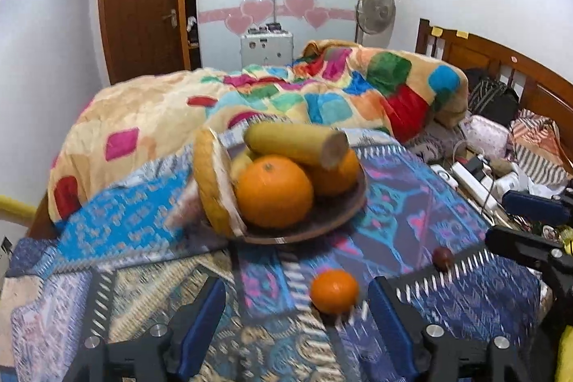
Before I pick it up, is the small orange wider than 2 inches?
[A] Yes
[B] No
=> B
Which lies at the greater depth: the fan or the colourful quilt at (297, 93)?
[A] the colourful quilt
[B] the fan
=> B
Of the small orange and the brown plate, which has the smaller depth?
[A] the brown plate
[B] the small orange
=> B
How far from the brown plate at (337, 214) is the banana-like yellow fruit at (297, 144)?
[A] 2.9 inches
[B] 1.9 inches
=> A
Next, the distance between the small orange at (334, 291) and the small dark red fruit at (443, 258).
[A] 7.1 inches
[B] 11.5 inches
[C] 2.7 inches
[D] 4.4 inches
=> D
